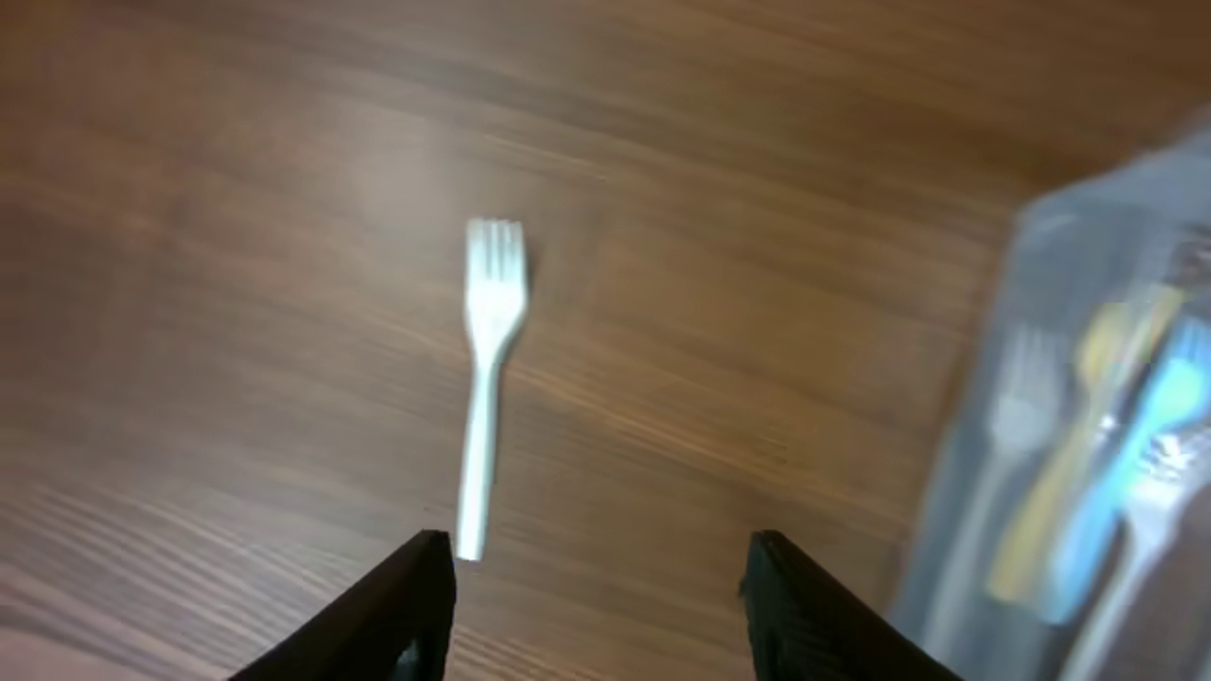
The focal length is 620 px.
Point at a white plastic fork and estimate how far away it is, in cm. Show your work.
Pixel: (494, 235)
Edge pixels: (487, 523), (499, 221)
Size in the image = √((499 - 487)² + (523 - 221)²) = 302 px
True size ≈ 15.0 cm
Distance from the camera = focal length × true size / size in the image = 620 × 15.0 / 302 = 30.8 cm
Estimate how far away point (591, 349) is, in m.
0.301
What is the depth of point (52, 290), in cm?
31.3
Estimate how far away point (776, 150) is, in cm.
29.3
